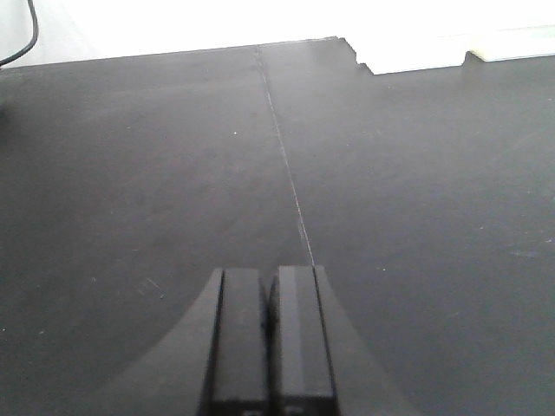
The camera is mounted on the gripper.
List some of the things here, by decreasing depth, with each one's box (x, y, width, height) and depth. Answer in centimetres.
- white plastic object: [471, 25, 84, 37], 60.0 cm
- white plastic object: [348, 35, 123, 40], 59.1 cm

